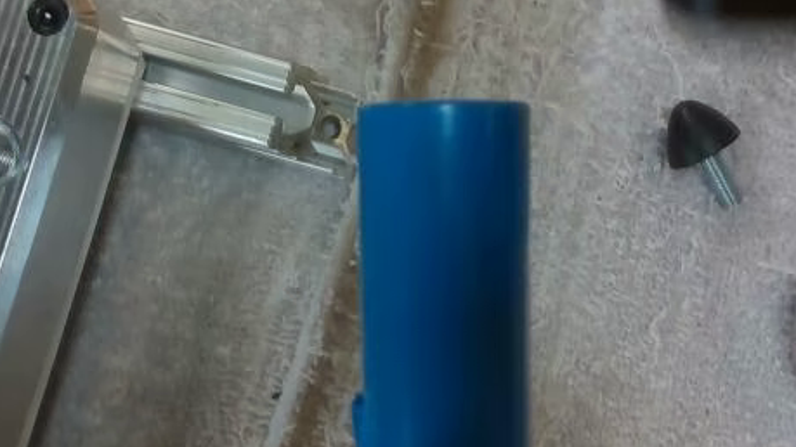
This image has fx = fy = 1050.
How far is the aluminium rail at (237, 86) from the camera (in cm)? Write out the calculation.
True span ≈ 2.5 cm
Opposite edges: (223, 138), (247, 52)
Span in pixels = √((247 - 223)² + (138 - 52)²) = 89 px
Distance from the camera = focal length × true span / span in pixels = 1050 × 2.5 / 89 = 29.5 cm
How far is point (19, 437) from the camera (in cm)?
28.6
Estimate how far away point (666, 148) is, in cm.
29.4
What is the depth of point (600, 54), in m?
0.300
